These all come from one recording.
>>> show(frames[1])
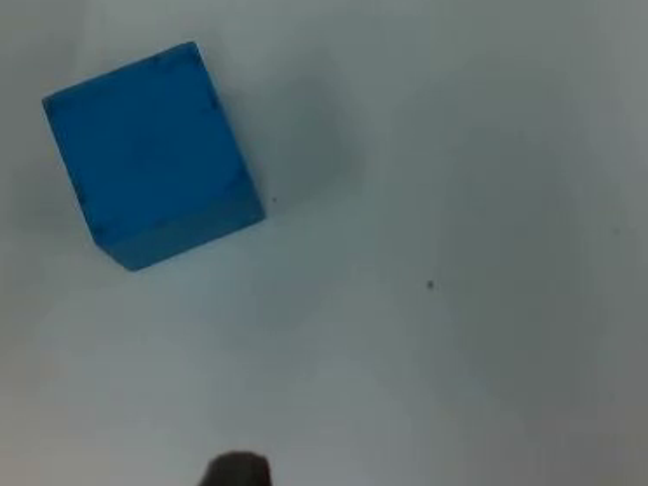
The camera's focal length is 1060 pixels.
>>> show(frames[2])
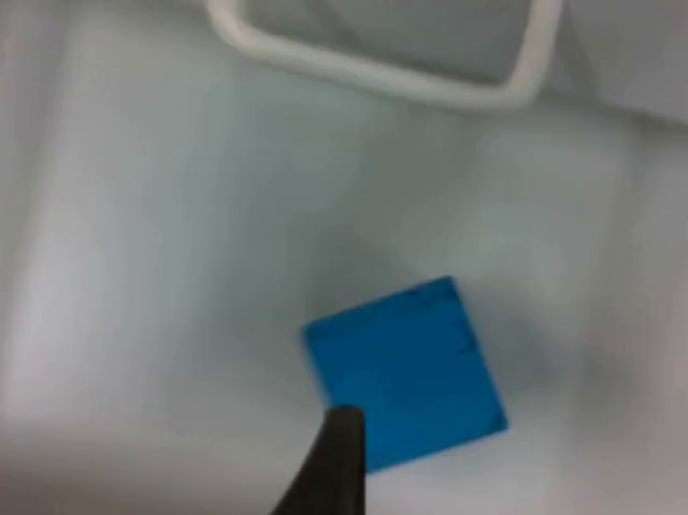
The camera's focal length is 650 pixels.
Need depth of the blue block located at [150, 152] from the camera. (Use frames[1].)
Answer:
Approximately 12.3 inches.
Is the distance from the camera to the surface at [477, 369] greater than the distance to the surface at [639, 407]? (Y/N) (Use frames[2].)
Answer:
N.
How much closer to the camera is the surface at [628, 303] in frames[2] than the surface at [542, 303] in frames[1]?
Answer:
3.4 inches.
